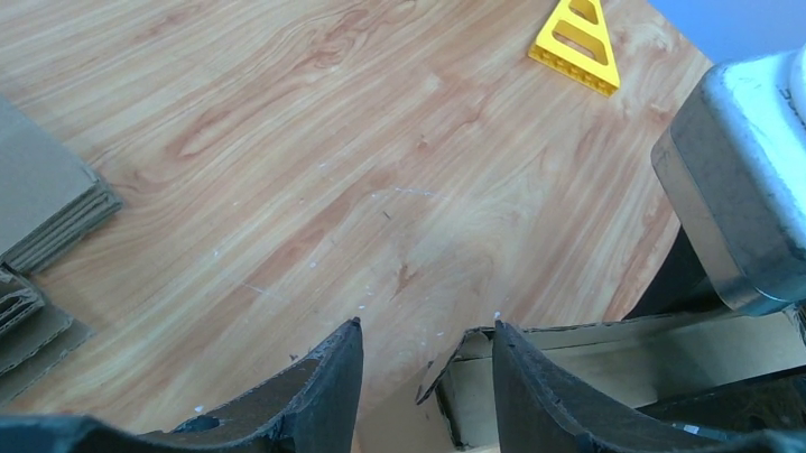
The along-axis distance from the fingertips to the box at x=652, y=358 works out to 2.0 centimetres.
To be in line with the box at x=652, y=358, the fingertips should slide 9.4 centimetres right.
